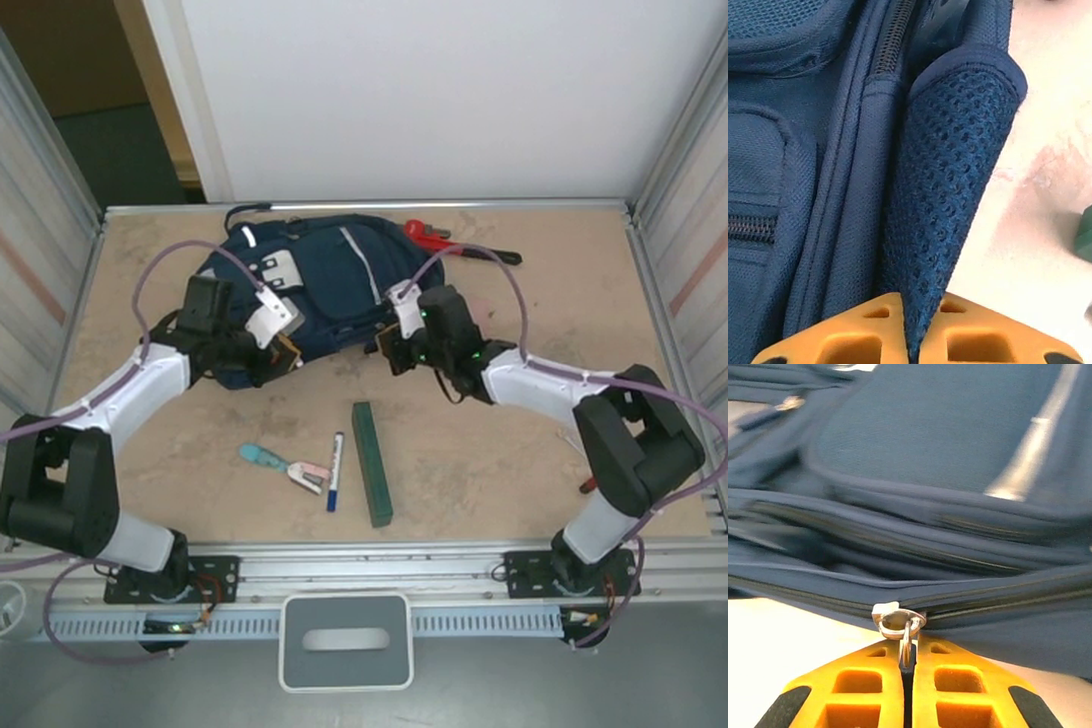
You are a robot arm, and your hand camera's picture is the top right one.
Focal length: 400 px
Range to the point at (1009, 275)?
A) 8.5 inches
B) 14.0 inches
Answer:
A
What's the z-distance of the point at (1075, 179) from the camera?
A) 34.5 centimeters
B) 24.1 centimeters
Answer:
B
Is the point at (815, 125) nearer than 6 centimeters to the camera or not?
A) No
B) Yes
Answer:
A
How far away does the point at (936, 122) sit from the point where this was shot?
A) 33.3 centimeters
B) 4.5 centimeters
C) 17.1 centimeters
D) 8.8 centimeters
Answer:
D
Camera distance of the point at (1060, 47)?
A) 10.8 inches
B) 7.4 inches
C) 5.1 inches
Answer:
A
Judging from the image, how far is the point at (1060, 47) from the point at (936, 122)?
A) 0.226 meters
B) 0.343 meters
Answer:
A
